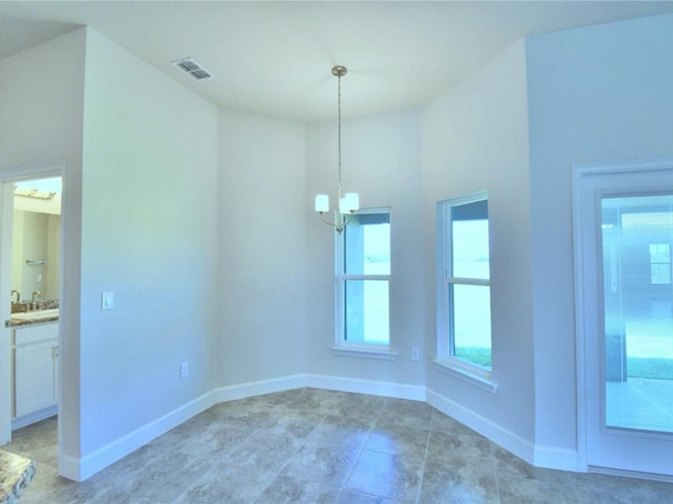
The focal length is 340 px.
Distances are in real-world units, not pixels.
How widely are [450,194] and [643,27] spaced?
1.67 meters

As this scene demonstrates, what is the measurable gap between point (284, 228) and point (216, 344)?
1430mm

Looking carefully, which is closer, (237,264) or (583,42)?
(583,42)

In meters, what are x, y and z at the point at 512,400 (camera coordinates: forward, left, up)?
(2.55, -1.34, -1.13)

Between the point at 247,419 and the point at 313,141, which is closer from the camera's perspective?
the point at 247,419

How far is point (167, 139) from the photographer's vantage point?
3040mm

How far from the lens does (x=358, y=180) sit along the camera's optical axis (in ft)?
12.4

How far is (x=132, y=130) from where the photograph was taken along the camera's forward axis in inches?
107

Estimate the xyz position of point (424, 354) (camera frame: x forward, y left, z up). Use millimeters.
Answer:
(3507, -920, -1064)

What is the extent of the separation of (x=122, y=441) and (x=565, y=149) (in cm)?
385

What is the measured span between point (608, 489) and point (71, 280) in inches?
148

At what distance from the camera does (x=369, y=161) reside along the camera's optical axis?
375 centimetres

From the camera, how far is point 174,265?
3.09 metres

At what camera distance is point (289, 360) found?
388 centimetres

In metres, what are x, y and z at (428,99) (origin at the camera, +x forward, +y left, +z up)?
(3.40, -0.93, 1.53)

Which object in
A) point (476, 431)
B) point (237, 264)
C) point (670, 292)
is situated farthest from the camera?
point (237, 264)

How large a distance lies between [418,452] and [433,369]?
96 centimetres

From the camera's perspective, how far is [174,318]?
122 inches

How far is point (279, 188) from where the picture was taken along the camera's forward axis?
3867 millimetres

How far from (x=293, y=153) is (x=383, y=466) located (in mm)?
3181

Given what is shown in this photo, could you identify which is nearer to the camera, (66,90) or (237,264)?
(66,90)

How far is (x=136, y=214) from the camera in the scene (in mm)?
2742

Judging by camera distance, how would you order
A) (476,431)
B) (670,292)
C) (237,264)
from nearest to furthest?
(670,292) < (476,431) < (237,264)
